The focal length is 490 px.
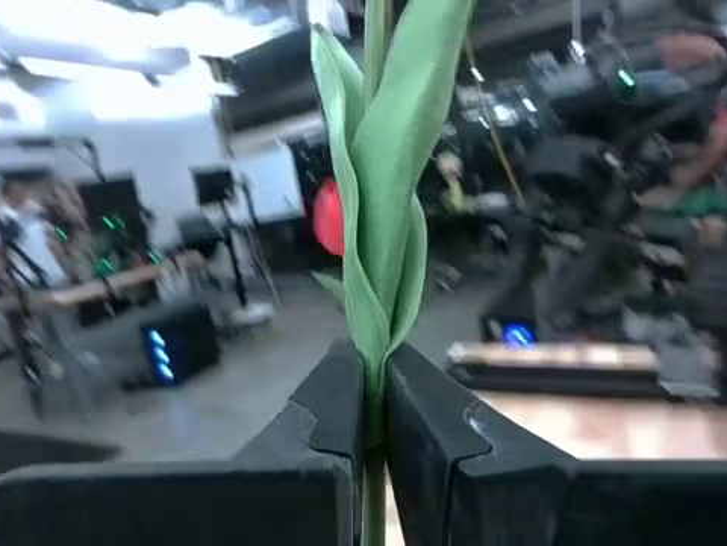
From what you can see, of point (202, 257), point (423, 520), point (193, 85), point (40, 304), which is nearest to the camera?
point (423, 520)

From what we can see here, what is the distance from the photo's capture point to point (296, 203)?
557.6 centimetres

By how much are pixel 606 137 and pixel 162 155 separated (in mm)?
5268

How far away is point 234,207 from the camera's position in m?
4.209

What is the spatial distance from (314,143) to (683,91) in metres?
5.279

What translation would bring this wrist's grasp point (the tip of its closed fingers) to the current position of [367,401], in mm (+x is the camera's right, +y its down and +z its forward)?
(-1, 3, -23)

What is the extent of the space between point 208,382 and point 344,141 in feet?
11.592

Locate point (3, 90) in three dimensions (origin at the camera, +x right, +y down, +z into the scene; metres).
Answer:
(-3.152, -1.600, 4.032)

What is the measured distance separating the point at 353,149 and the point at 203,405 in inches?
125.17

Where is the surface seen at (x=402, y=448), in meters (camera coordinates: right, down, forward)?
(0.006, 0.029, 0.081)

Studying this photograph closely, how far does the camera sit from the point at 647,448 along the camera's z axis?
1.810 ft

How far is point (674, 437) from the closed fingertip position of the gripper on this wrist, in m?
0.589

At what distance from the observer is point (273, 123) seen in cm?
555.7

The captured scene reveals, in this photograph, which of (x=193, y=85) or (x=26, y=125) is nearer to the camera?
(x=26, y=125)

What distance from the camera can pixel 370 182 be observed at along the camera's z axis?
99 millimetres

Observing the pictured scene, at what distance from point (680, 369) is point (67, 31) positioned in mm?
4701

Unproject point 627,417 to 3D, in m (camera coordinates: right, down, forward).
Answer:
(0.318, 0.175, 0.613)

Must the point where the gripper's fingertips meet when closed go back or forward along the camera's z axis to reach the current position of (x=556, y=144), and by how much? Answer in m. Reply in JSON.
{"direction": "forward", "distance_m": 0.310}

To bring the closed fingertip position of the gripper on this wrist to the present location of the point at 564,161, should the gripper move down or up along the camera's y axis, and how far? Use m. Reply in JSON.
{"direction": "up", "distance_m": 0.110}

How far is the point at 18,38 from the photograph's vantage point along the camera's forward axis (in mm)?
3599

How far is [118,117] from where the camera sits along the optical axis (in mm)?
4644

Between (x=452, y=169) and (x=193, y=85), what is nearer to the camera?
(x=452, y=169)

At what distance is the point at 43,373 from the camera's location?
325.0cm

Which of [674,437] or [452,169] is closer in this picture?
[674,437]

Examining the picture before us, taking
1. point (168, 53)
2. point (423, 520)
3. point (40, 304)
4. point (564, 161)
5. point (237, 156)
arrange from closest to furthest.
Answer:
point (423, 520)
point (564, 161)
point (40, 304)
point (168, 53)
point (237, 156)

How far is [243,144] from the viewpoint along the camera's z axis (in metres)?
5.671

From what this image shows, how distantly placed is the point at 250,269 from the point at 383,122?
558.7cm
